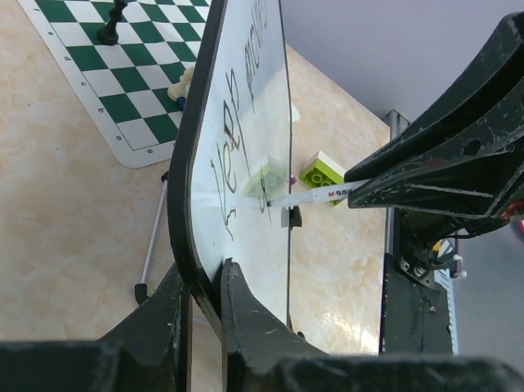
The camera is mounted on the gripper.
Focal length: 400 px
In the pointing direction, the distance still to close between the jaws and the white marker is 102 mm.
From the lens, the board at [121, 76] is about 463 mm away.
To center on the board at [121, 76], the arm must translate left.
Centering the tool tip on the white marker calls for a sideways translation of 84 mm to the right.
